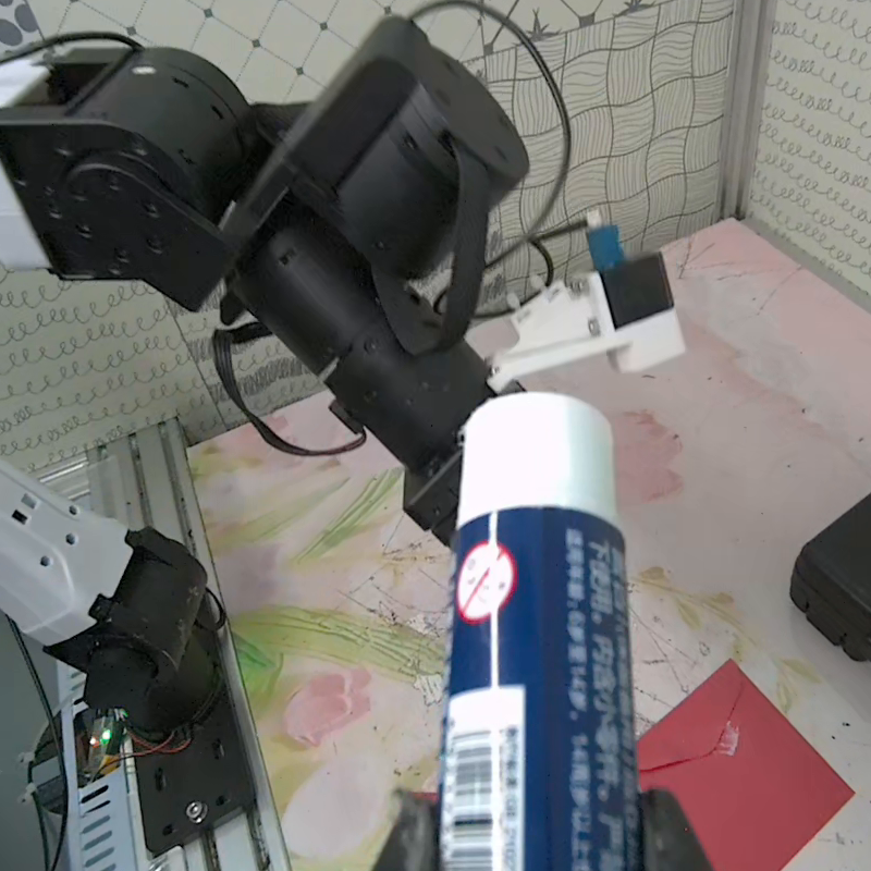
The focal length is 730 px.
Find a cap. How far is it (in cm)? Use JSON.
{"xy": [540, 458], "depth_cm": 10.1}
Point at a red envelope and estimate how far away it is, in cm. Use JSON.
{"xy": [758, 790], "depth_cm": 48.0}
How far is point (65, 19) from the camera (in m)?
0.538
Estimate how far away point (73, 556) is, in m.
0.428
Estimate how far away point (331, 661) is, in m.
0.568
